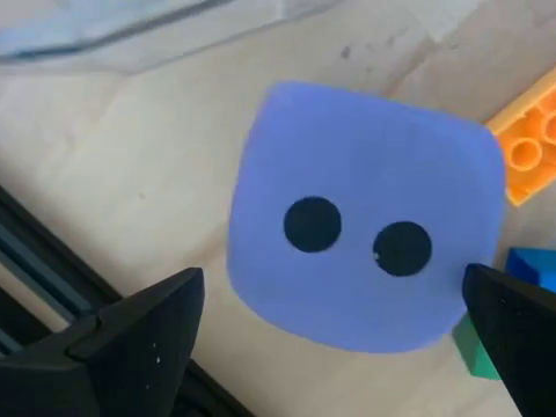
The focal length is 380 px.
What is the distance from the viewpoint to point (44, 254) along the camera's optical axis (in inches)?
8.12

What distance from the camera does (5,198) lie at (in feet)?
0.703

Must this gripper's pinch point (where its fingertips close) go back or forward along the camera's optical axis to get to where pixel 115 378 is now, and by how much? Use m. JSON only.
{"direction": "back", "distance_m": 0.042}

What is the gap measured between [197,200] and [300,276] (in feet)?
0.341

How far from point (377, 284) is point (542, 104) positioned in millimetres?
104

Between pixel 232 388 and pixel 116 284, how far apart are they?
3.70 inches

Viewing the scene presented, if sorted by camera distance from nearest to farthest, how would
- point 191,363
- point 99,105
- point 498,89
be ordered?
point 498,89
point 99,105
point 191,363

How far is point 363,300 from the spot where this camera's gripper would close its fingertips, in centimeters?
1.2

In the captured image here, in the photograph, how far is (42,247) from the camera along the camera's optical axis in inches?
8.17

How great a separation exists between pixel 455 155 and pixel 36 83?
0.202 metres

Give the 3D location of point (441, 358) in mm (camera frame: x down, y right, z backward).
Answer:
(83, 91, -201)

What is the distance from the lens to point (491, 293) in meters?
0.090

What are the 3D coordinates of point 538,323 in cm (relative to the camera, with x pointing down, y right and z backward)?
(2.4, 5.4, -7.4)

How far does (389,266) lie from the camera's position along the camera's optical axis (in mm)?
106

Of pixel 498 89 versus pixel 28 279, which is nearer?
pixel 498 89

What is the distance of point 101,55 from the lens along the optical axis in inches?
7.33

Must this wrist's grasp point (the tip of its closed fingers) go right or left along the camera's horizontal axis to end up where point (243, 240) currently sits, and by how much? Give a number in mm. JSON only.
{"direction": "left", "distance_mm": 26}

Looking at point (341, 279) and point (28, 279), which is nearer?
point (341, 279)

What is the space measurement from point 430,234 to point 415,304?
0.022 m

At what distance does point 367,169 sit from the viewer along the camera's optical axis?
0.331 feet

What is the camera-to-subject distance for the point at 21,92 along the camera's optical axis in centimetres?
19.9

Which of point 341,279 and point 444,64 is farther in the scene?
point 444,64

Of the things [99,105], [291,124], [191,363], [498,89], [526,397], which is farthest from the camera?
[191,363]

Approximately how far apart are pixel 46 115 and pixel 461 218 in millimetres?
204

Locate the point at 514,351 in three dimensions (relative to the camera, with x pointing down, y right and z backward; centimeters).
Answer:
(3.3, 5.4, -8.2)

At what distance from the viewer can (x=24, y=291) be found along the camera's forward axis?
0.756 feet

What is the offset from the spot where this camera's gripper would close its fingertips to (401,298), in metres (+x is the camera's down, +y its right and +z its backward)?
(0.006, 0.020, 0.001)
